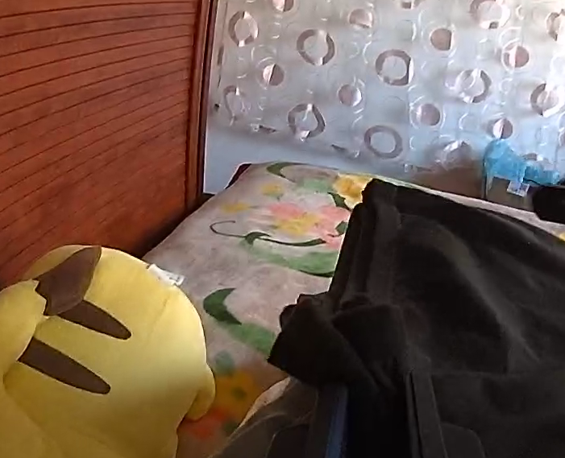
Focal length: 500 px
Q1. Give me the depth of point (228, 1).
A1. Roughly 1791 mm.

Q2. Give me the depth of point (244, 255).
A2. Roughly 825 mm.

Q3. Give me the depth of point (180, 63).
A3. Roughly 937 mm.

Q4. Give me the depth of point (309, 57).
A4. Roughly 1796 mm.

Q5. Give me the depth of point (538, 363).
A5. Roughly 162 mm.

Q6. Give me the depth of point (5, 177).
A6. Roughly 540 mm.

